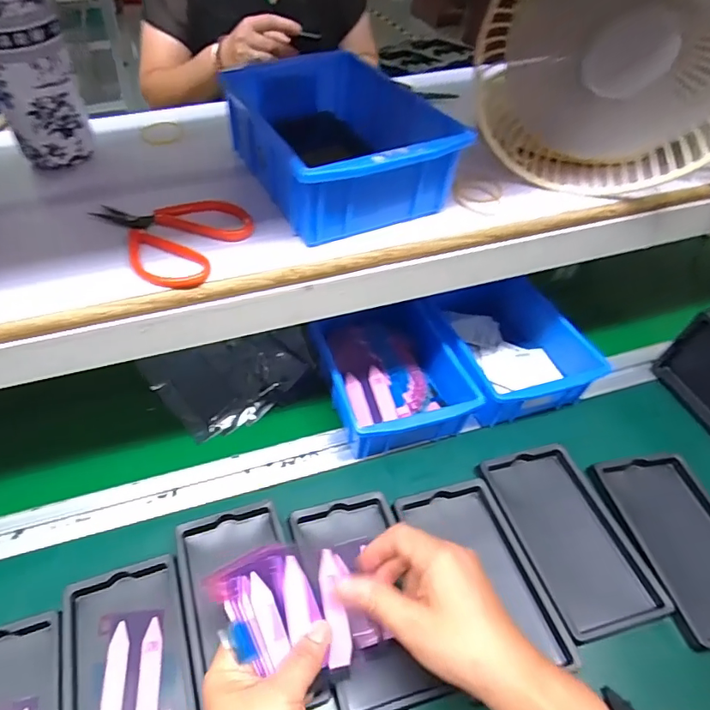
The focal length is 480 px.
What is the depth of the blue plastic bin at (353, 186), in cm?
40.3
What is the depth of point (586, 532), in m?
0.429
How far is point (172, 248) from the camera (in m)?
0.356
